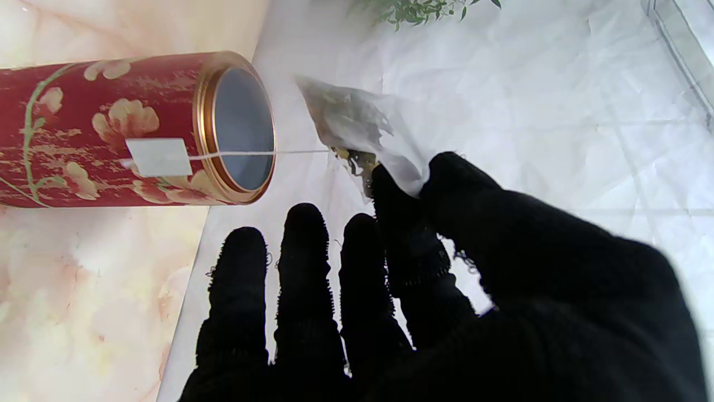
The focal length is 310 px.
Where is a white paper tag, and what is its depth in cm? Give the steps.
Location: (158, 157)
Endpoints: (158, 138), (159, 176)
Size in the image = sqrt((159 - 158)^2 + (176 - 138)^2) = 38 px
Actual size: about 2.2 cm
Distance from the camera = focal length * actual size / size in the image = 310 * 2.2 / 38 = 17.9 cm
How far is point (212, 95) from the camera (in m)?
0.174
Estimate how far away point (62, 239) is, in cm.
25.6
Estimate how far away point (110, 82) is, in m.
0.173
